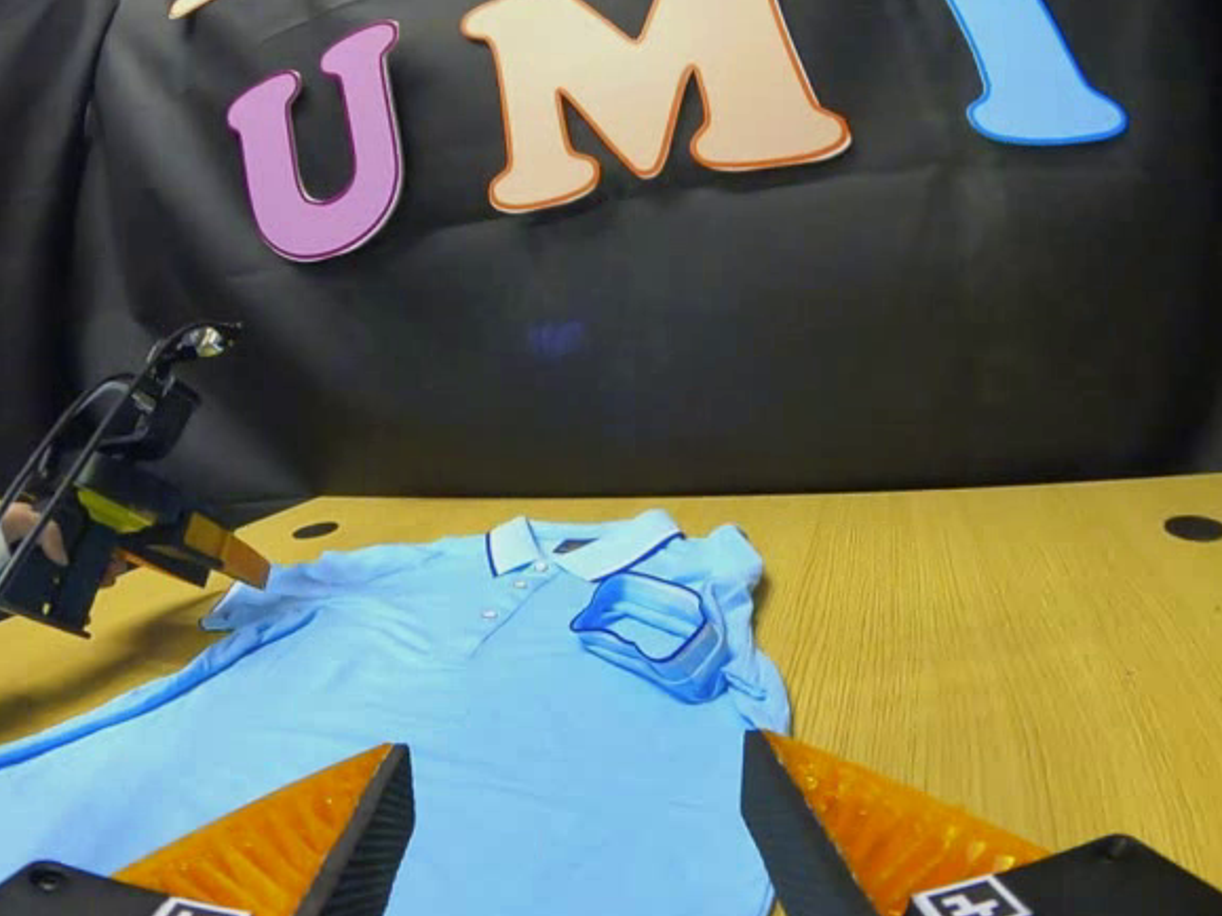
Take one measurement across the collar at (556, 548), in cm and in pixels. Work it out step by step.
Real span: about 15.0 cm
Edges: (487, 553), (666, 542)
Span in the image = sqrt((666 - 487)^2 + (553 - 542)^2) = 179 px
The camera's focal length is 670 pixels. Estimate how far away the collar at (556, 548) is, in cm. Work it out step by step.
Distance from the camera = focal length * real span / span in the image = 670 * 15.0 / 179 = 56.1 cm
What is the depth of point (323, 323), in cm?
79.0
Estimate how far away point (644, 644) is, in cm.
37.2
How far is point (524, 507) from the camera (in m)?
0.74
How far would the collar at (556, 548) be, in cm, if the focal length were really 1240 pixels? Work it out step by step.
Distance from the camera = focal length * real span / span in the image = 1240 * 15.0 / 179 = 103.9 cm
